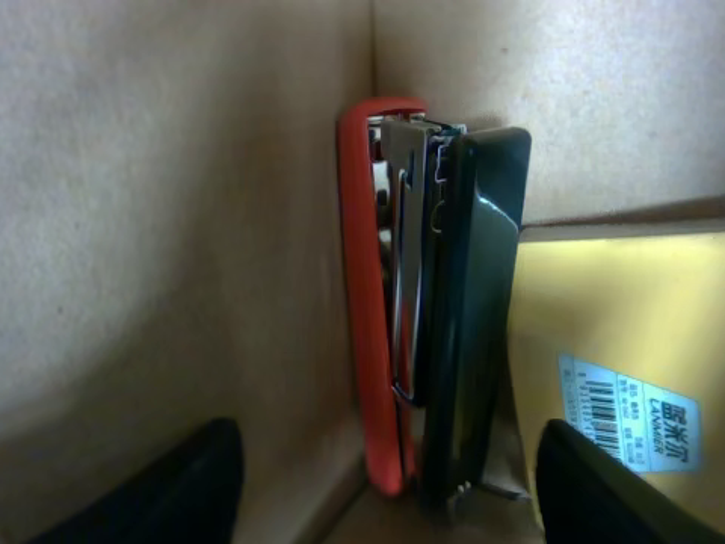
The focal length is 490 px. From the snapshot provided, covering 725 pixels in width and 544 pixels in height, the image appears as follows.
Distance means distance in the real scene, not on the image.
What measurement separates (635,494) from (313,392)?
0.236 feet

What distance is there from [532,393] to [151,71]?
0.317ft

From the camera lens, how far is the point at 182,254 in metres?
0.080

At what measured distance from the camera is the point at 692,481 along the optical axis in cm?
9.6

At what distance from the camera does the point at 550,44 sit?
9.6 cm

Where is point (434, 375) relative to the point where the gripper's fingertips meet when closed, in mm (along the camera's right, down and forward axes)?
(12, -11, 12)

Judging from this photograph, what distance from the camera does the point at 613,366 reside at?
0.317 feet

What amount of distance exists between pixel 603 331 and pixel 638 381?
1.2cm

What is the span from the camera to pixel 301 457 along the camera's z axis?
117 mm

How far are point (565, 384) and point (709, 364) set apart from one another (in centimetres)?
2.7

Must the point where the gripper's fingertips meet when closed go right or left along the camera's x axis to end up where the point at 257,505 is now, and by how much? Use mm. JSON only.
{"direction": "left", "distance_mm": 26}

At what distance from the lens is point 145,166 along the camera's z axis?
0.239 feet

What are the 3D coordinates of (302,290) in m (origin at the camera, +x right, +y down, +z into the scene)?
(-0.013, 0.004, 0.107)

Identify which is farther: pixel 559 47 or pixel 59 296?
pixel 559 47

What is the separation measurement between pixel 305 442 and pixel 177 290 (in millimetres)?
54

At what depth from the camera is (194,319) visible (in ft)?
0.277

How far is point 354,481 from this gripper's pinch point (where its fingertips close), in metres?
0.049

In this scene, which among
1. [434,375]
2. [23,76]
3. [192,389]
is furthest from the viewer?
[434,375]

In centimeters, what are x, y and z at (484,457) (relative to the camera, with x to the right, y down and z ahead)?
(3.1, 4.8, 12.5)

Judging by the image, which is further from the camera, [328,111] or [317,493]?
[317,493]

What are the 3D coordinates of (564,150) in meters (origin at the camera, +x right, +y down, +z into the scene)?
(0.043, -0.026, 0.101)

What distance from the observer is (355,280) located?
0.115 m

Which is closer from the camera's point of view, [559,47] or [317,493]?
[559,47]

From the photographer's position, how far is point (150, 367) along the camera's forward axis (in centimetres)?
7.9

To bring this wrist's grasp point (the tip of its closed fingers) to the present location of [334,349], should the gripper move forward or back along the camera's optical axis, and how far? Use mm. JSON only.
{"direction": "forward", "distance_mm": 26}

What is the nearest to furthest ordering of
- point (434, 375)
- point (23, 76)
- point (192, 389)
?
point (23, 76)
point (192, 389)
point (434, 375)

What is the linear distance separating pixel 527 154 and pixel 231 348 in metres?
0.066
